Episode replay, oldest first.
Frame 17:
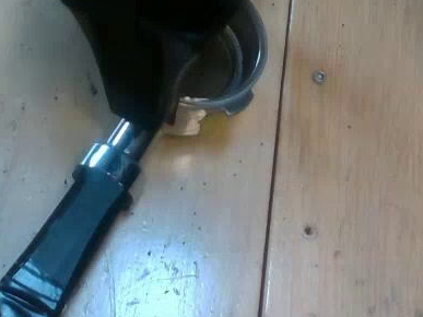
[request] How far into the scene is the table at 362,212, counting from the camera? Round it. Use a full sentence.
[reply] The estimated depth of the table at 362,212 from the camera is 11 inches.
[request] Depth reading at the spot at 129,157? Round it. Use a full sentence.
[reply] The distance from the camera to the spot at 129,157 is 10 inches.
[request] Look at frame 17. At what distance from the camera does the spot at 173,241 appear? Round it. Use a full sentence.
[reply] From where the picture was taken, the spot at 173,241 is about 10 inches away.
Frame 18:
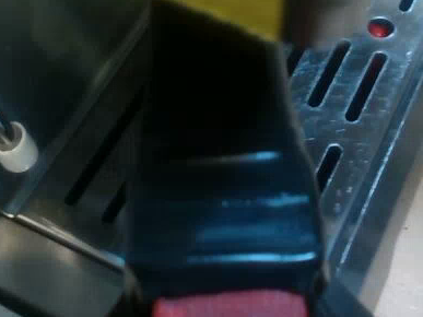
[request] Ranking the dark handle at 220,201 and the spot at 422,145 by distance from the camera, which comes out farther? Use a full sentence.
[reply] Between the dark handle at 220,201 and the spot at 422,145, the object deeper in the scene is the spot at 422,145.
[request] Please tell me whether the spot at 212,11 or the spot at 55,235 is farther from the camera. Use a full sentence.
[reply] Of the spot at 212,11 and the spot at 55,235, the one sitting further away is the spot at 55,235.
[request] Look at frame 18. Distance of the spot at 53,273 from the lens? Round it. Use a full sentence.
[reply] Relative to the camera, the spot at 53,273 sits at a depth of 9 inches.
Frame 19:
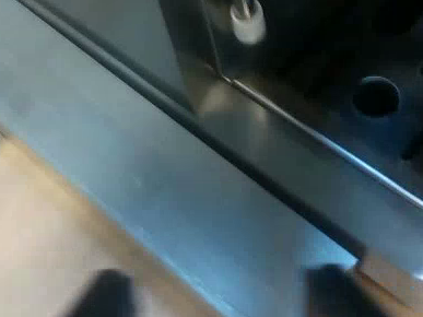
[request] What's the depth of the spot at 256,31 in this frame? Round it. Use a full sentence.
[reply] The spot at 256,31 sits 11 inches from the camera.
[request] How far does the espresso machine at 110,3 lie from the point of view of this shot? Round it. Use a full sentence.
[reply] Judging by eye, the espresso machine at 110,3 is 11 inches from the camera.
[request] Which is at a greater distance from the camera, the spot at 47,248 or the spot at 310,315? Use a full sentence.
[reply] Between the spot at 47,248 and the spot at 310,315, the one lying at greater depth is the spot at 47,248.
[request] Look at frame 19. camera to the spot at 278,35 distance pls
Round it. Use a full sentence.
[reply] The spot at 278,35 has a depth from the camera of 12 inches.
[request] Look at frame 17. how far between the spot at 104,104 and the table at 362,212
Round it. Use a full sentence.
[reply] The estimated distance from the table at 362,212 to the spot at 104,104 is 5 inches.
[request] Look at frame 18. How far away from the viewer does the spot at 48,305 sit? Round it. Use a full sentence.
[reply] Judging by eye, the spot at 48,305 is 9 inches from the camera.
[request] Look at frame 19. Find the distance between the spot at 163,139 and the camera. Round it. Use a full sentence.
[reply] The picture puts the spot at 163,139 at a depth of 12 inches.
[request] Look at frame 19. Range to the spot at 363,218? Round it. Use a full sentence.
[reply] The range from the camera to the spot at 363,218 is 11 inches.
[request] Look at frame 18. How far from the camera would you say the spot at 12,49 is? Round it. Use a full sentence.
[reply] The estimated depth of the spot at 12,49 from the camera is 8 inches.
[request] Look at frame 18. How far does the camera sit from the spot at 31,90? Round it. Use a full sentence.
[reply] The camera sees the spot at 31,90 at a depth of 9 inches.
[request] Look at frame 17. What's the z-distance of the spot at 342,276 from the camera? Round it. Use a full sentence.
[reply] The spot at 342,276 is at a depth of 11 inches.
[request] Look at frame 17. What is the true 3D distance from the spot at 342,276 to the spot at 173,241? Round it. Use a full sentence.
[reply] The real-world distance between the spot at 342,276 and the spot at 173,241 is approximately 3 inches.
